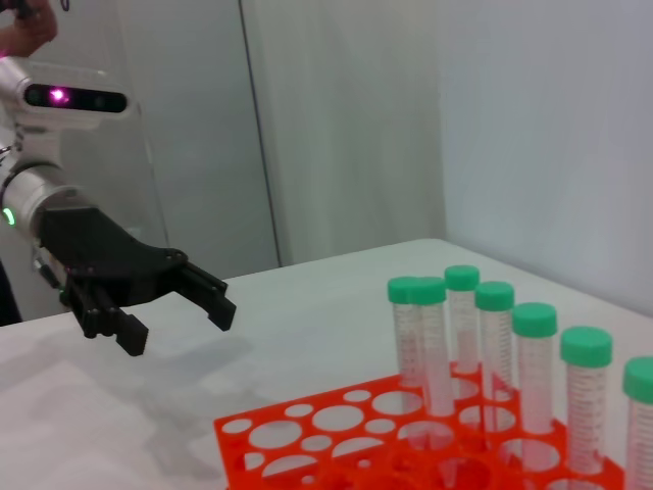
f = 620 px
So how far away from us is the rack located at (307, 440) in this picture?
32.4 cm
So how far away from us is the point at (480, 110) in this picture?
79.2 cm
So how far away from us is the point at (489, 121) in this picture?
78.2 cm
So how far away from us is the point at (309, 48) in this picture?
136.6 cm
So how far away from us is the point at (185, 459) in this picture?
42.9 cm
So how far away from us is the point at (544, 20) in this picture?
65.4 cm
